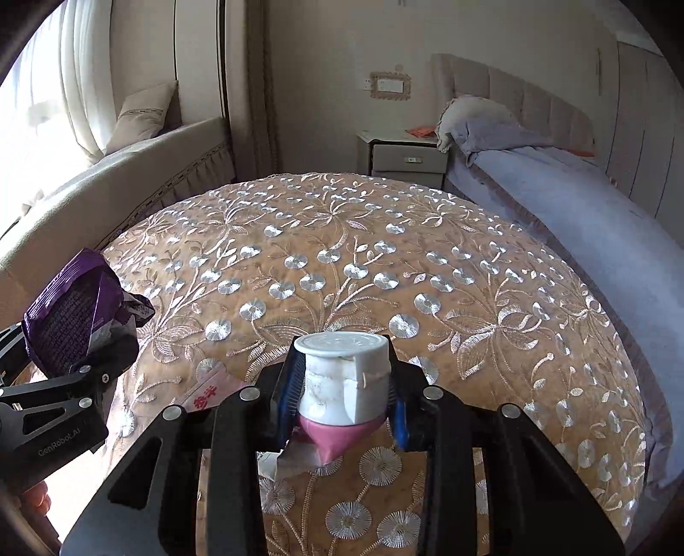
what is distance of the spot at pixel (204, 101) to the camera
0.951 m
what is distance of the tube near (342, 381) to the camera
0.085 m
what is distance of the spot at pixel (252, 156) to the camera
1.144 m
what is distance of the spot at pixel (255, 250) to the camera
0.285 m
